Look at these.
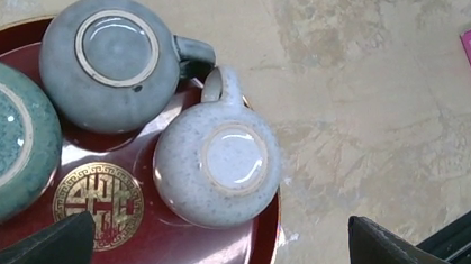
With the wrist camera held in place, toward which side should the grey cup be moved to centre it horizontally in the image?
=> right
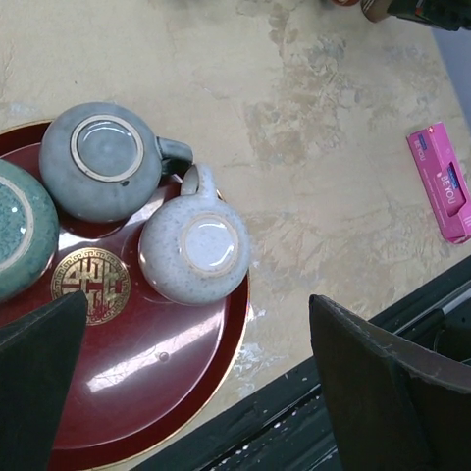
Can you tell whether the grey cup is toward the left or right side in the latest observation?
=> left
